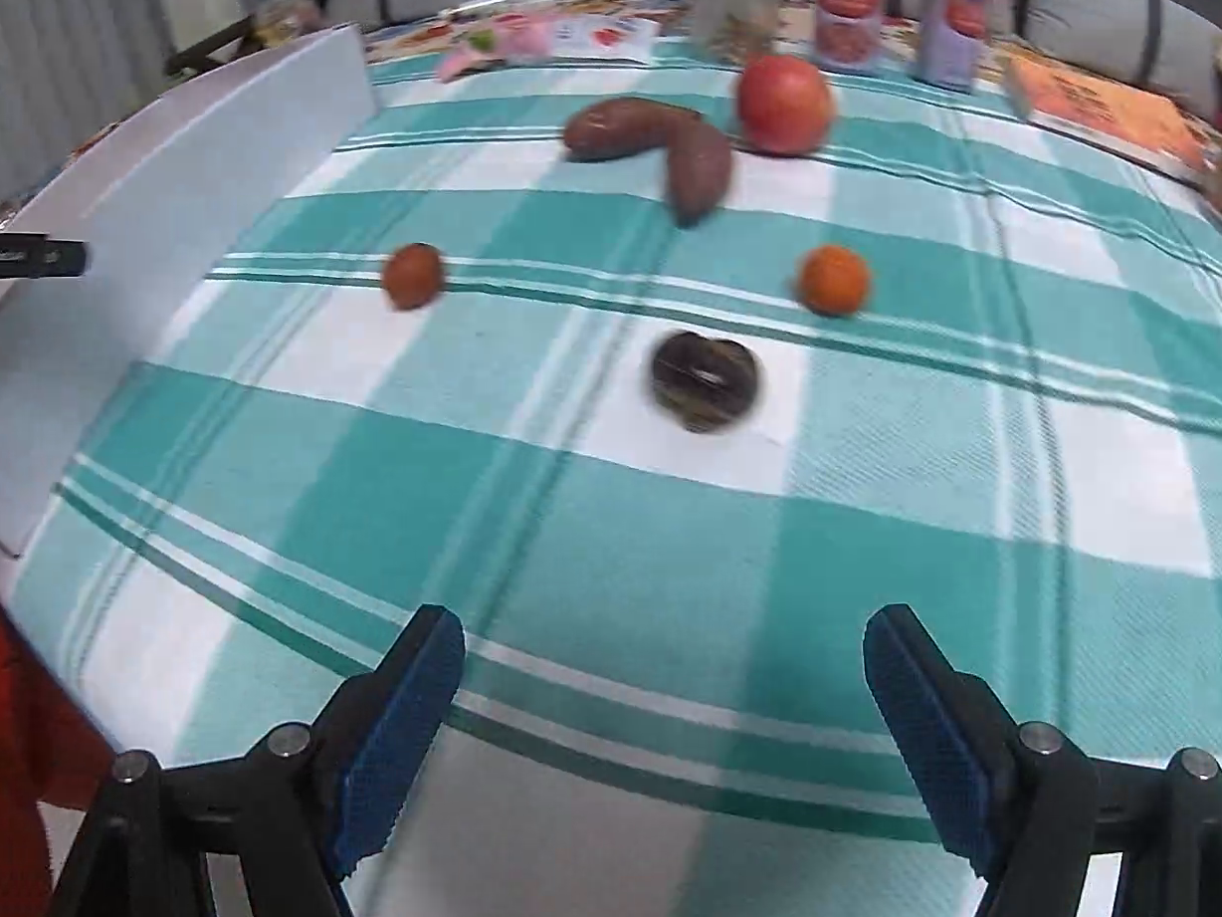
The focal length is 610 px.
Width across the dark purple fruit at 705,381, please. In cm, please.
3.8 cm.

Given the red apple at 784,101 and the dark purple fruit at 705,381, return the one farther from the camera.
The red apple.

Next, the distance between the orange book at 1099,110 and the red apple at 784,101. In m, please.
0.372 m.

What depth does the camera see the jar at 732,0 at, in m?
0.442 m.

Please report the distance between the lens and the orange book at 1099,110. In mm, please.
400 mm.

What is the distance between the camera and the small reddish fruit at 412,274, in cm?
25.8 cm.

